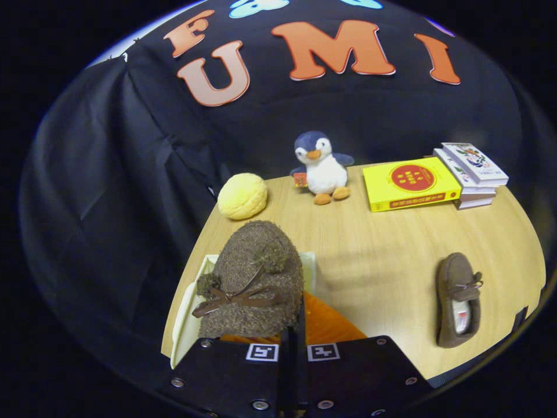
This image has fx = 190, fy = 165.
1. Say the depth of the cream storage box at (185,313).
9.0 in
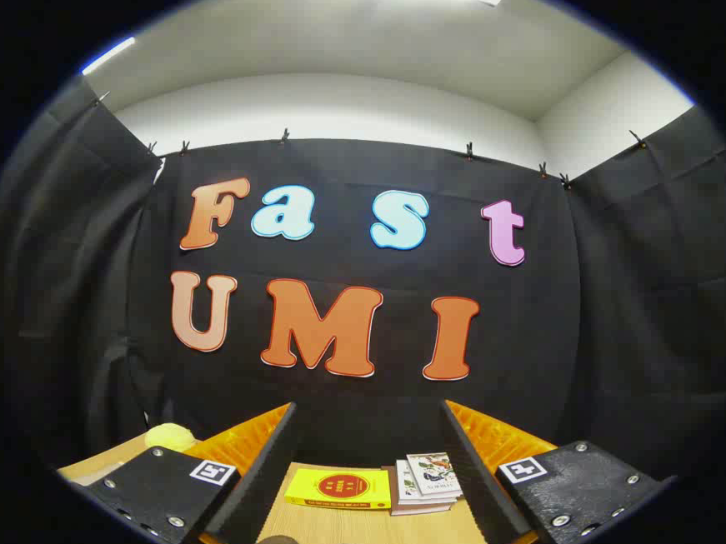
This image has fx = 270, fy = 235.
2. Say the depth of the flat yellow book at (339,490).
18.0 in
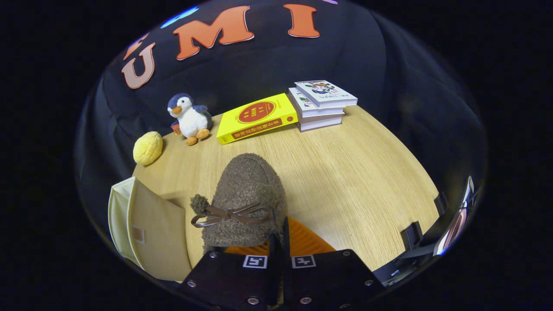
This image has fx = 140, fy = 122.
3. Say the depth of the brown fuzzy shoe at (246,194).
5.3 in
